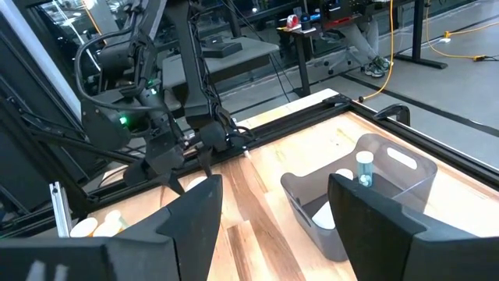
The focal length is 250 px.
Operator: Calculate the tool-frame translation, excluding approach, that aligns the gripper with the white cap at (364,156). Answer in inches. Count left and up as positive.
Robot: [-6.7, -4.7]
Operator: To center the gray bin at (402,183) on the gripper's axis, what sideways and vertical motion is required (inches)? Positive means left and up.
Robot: [-9.0, -6.1]
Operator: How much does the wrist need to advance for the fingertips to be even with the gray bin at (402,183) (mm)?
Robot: 263
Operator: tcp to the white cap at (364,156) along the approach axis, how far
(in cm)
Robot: 29.1
